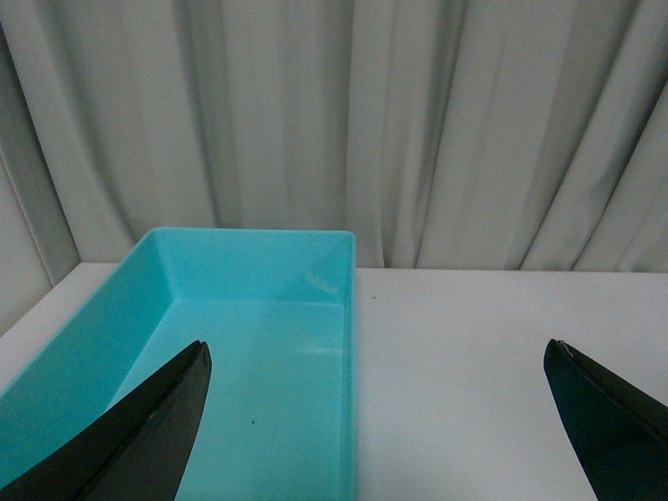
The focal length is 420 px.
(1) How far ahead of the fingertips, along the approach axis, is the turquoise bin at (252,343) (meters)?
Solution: 0.265m
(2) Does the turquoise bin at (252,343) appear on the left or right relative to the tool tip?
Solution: left
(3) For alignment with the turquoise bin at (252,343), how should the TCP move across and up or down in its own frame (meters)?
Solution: 0.097m left, then 0.237m down
